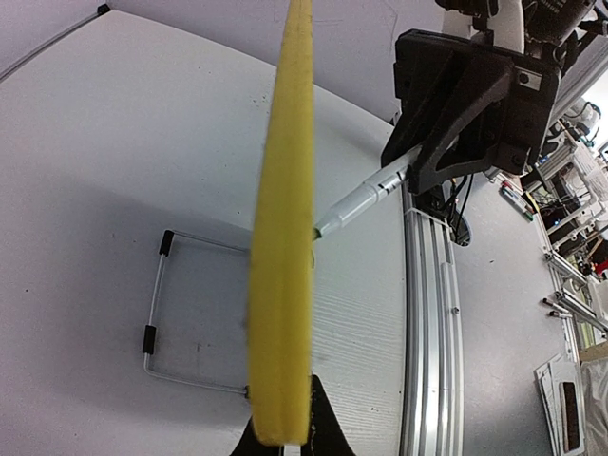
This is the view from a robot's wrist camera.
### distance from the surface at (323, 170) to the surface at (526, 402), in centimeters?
Roughly 53.6 cm

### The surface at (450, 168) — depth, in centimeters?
Roughly 14.9 cm

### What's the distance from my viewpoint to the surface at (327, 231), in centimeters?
Roughly 10.8 cm

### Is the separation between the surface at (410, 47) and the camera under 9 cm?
Nope

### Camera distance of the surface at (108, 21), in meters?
Roughly 0.510 m

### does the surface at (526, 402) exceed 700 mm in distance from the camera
Nope

